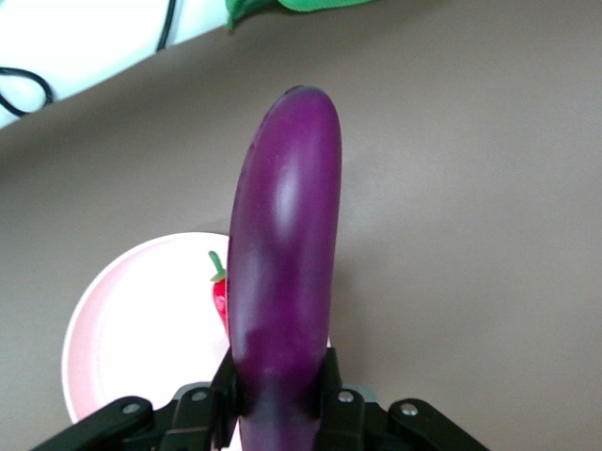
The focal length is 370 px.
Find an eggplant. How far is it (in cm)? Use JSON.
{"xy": [285, 210], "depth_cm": 10.9}
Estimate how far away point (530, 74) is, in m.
0.289
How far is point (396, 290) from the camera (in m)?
0.287
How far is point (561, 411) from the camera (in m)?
0.283
